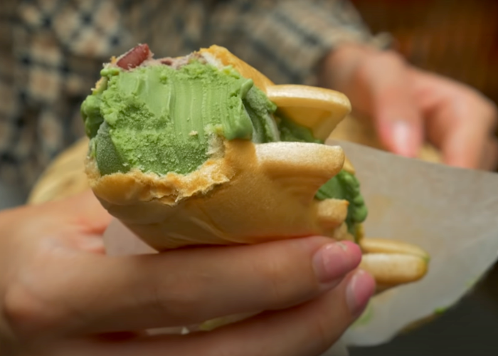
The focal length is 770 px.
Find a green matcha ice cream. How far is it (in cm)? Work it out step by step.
Position in the image: (188, 120)
Endpoints: (87, 97), (356, 180)
Size in pixels = √((356 − 87)² + (180 − 97)²) = 282 px
Physical size ≈ 7.6 cm
Distance from the camera = focal length × physical size / size in pixels = 770 × 7.6 / 282 = 20.8 cm
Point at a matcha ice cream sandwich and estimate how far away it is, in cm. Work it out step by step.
Position in the image: (226, 159)
Endpoints: (84, 102), (425, 255)
Size in pixels = √((425 − 84)² + (255 − 102)²) = 374 px
Physical size ≈ 10.3 cm
Distance from the camera = focal length × physical size / size in pixels = 770 × 10.3 / 374 = 21.2 cm
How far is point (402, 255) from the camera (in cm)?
28.3
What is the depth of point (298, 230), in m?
0.235
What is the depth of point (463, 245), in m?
0.308
